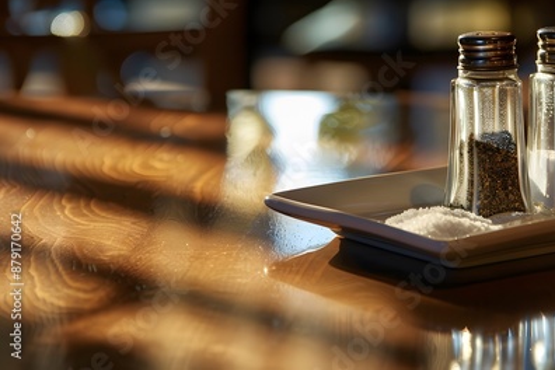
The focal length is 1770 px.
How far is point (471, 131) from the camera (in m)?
1.022
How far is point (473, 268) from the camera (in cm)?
92.4
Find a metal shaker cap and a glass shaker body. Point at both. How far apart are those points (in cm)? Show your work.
Metal shaker cap: at (487, 51), depth ≈ 98.5 cm
Glass shaker body: at (487, 128), depth ≈ 101.9 cm
Offset across the image ≈ 4.3 cm
Depth offset = 101.9 − 98.5 = 3.4 cm
Total distance = √(offset across the image² + depth offset²) = √(4.3² + 3.4²) = 5.5 cm
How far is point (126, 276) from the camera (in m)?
0.933
